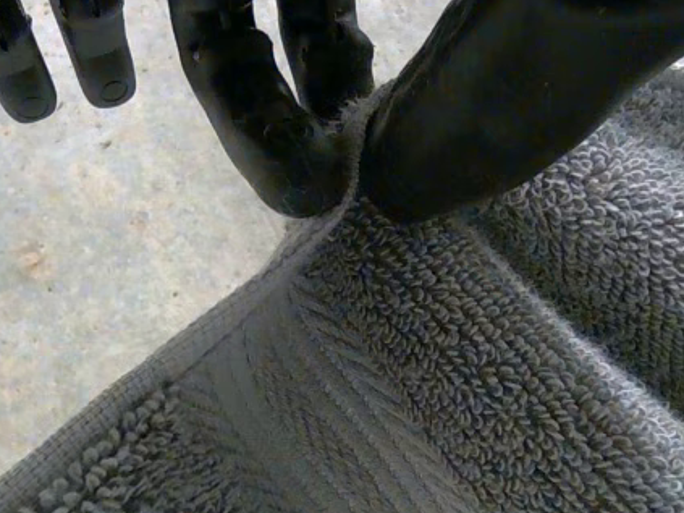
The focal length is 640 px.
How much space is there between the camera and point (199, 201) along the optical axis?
670mm

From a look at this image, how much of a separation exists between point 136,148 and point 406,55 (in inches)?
13.52

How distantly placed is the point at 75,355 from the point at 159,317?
0.089 meters

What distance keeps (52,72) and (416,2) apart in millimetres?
435

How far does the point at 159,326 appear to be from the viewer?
0.638 m

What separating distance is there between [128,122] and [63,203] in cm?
10.9

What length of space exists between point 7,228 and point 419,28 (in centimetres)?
52.7

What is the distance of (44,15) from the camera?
638 millimetres

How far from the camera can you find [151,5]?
2.232ft

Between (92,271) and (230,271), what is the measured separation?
140 millimetres

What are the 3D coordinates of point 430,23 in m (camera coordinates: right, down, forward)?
(0.108, -0.286, 0.800)

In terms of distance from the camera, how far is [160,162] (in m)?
0.661

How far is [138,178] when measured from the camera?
2.137ft

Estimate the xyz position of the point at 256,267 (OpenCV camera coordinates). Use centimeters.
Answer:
(-9.3, 1.2, 68.3)

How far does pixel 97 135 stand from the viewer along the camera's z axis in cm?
64.3

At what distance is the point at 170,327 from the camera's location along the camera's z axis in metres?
0.643

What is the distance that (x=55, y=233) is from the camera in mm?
616

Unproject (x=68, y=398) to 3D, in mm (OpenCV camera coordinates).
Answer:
(-268, 140, 599)
